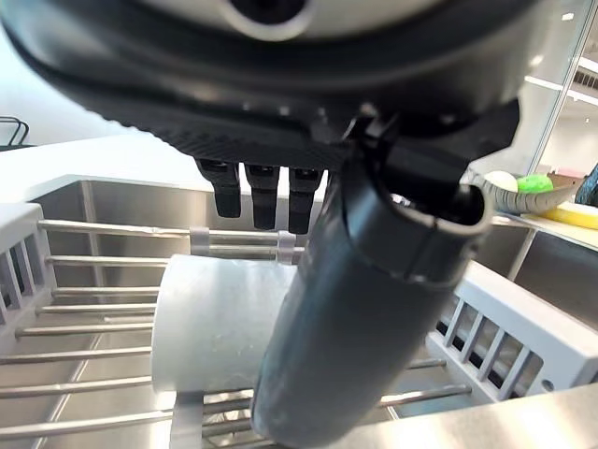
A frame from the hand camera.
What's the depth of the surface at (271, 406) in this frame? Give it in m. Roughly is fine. 0.07 m.
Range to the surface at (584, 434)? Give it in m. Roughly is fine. 0.11 m.
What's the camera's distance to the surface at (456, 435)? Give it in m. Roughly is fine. 0.11 m.
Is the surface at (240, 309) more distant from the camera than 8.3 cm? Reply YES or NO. YES.
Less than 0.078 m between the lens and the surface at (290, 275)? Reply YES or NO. NO.
